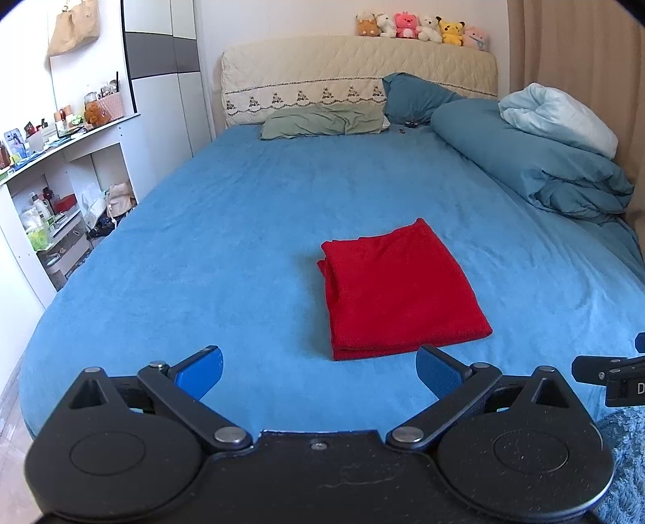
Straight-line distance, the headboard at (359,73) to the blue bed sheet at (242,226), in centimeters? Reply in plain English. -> My estimate is 142.8 centimetres.
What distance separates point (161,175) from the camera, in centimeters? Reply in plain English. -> Looks like 117.2 centimetres.
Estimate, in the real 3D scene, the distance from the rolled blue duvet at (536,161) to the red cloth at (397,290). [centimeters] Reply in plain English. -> Roughly 60.6 centimetres in a straight line.
